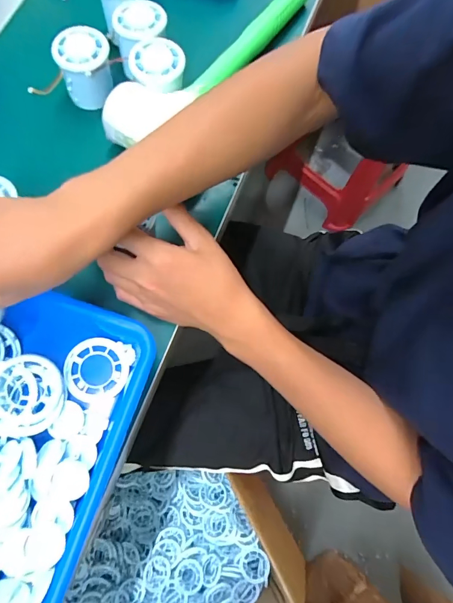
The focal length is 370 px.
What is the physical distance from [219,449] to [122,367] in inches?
10.55

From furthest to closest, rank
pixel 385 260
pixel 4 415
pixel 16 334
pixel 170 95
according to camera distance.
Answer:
pixel 385 260
pixel 170 95
pixel 16 334
pixel 4 415

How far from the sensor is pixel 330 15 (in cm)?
110.0

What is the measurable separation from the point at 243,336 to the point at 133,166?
167 millimetres

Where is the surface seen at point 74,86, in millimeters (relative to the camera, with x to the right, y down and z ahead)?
(-171, -238, 411)

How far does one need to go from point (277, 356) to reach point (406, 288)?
0.146 metres

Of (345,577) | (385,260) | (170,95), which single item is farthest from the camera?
(345,577)

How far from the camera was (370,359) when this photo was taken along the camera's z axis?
420 mm

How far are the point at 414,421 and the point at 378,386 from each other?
66 mm

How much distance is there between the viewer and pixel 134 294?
337mm

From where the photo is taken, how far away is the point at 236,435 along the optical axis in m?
0.530

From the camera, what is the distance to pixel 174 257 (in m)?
0.313

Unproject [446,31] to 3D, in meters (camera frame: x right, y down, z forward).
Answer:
(0.128, -0.159, 0.241)

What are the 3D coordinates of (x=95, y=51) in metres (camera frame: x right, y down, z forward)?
(-0.138, -0.258, 0.387)

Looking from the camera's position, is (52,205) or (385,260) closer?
(52,205)

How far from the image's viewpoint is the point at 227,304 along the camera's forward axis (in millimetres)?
328

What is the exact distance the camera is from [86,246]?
0.263 meters

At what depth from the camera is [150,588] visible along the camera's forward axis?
2.165 ft

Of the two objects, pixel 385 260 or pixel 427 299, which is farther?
pixel 385 260

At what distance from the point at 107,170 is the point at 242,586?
0.799 m

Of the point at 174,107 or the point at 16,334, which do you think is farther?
the point at 174,107

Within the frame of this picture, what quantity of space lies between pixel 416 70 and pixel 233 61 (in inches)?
9.75

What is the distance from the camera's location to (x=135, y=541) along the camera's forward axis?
685 mm
